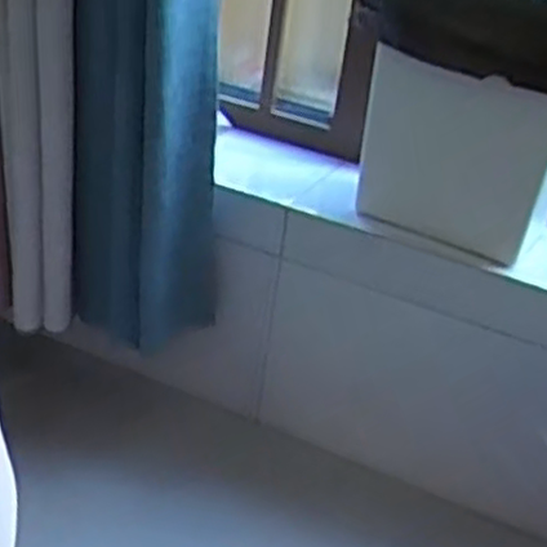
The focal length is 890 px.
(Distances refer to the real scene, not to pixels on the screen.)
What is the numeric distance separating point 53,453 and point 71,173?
746 mm

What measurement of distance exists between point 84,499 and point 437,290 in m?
0.98

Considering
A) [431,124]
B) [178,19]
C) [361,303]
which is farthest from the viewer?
[361,303]

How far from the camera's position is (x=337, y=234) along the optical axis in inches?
46.29

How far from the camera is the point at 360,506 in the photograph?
142.6cm

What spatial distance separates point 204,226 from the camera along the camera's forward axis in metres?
1.15

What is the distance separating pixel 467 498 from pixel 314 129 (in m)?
0.64

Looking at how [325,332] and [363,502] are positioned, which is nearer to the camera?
[325,332]

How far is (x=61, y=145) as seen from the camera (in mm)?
1080

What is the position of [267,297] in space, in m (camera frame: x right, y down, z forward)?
(-0.008, 0.033, 1.223)

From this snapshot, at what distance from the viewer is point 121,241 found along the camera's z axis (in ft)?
3.54

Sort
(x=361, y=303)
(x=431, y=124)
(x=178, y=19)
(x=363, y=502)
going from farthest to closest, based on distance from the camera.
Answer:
(x=363, y=502) > (x=361, y=303) > (x=431, y=124) > (x=178, y=19)

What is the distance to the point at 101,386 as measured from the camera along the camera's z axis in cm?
146.0

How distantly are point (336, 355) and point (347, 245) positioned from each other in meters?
0.21

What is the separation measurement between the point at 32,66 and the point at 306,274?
446mm

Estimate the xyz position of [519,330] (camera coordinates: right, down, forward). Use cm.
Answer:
(30.8, 7.2, 111.4)

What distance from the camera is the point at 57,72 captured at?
1.04m

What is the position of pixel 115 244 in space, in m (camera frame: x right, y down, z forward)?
(-0.194, -0.035, 1.088)

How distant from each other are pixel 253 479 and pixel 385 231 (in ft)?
1.97

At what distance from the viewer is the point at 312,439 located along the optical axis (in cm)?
137.4

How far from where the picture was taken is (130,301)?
111.2 cm

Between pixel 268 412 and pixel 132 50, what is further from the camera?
pixel 268 412

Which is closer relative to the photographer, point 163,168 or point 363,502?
point 163,168
